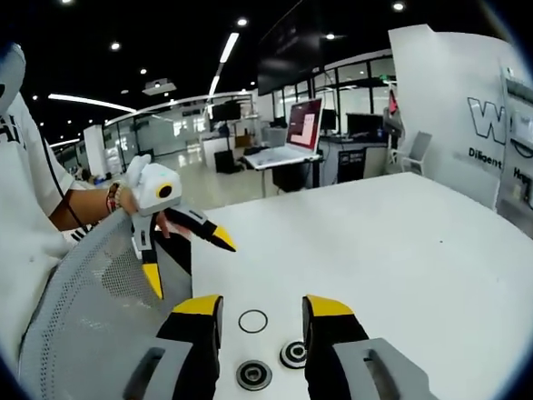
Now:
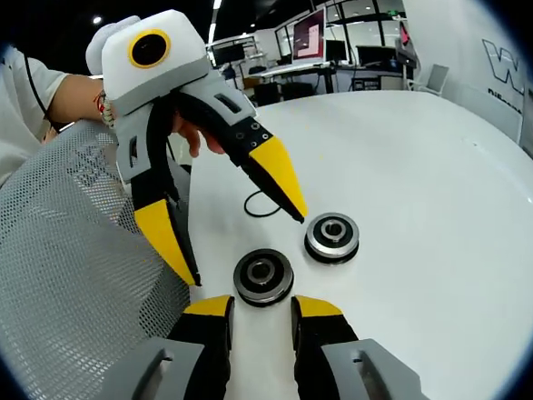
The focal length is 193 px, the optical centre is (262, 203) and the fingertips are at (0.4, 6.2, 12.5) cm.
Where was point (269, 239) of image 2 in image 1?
[257, 351]
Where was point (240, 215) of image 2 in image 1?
[235, 328]
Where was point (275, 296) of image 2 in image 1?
[261, 386]
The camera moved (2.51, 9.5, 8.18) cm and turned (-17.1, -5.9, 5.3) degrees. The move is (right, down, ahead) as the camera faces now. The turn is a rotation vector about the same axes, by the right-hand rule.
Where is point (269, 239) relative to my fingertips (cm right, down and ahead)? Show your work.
Match in image 1: (257, 351)
Lens distortion: too large to triangulate
Depth by eye ≈ 17.0 cm
Right of the camera = (x - centre x) × depth / focal length = (269 - 262) × 17.0 / 193 = 0.6 cm
Down from the camera = (y - centre y) × depth / focal length = (239 - 203) × 17.0 / 193 = 3.2 cm
From the fingertips = (right, down, depth) - fingertips = (0.6, 3.2, 17.0) - (0.4, 6.2, 12.5) = (0.2, -3.0, 4.5) cm
If I closed now, would that point be between the fingertips? no
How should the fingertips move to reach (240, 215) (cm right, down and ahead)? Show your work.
Match in image 1: (235, 328)
Lens distortion: too large to triangulate
Depth by eye ≈ 20.2 cm
Right of the camera = (x - centre x) × depth / focal length = (240 - 262) × 20.2 / 193 = -2.3 cm
Down from the camera = (y - centre y) × depth / focal length = (215 - 203) × 20.2 / 193 = 1.3 cm
From the fingertips = (right, down, depth) - fingertips = (-2.3, 1.3, 20.2) - (0.4, 6.2, 12.5) = (-2.7, -4.9, 7.7) cm
If I closed now, would that point be between the fingertips? no
